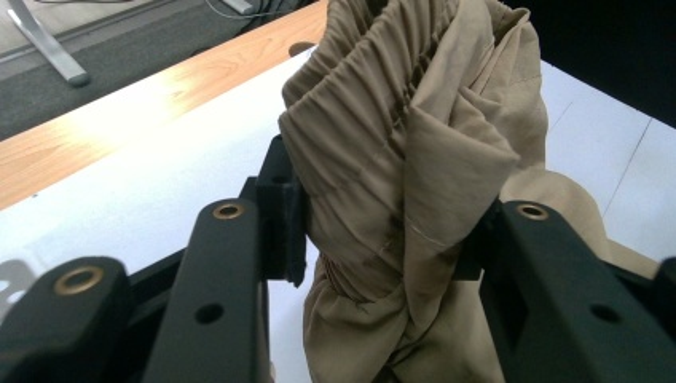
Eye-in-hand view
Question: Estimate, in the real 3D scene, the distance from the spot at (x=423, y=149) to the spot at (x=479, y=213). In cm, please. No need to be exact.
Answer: approx. 2 cm

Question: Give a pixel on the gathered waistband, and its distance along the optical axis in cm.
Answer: (x=383, y=160), 8 cm

